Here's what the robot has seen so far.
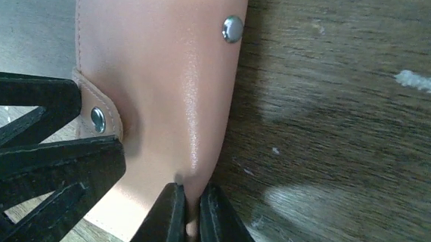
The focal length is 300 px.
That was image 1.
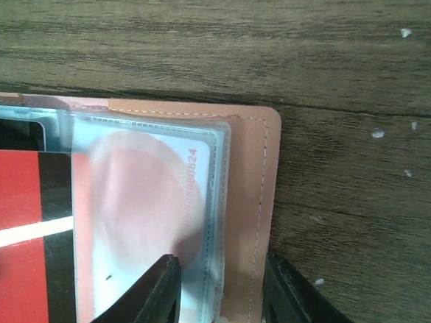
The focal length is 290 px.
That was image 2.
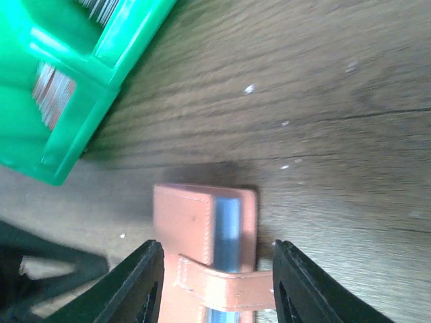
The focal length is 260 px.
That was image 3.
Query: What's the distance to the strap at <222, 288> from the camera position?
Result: I'd say 14.2 cm.
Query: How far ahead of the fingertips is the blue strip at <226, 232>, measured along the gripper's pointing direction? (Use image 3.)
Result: About 5.8 cm.
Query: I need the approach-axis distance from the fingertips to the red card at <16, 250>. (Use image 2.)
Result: That'd be 0.6 cm.
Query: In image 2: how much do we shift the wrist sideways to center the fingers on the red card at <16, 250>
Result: About 7.3 cm to the left, I think.
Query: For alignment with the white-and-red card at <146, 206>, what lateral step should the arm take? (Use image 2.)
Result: Roughly 2.6 cm to the left for the white-and-red card at <146, 206>.
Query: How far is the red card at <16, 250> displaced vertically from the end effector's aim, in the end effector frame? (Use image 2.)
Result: Looks like 0.3 cm up.
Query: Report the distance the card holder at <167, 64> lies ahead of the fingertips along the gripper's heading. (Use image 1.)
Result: Something like 0.7 cm.
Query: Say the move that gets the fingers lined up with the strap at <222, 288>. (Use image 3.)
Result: 0.3 cm to the right and 5.2 cm down in the gripper frame.
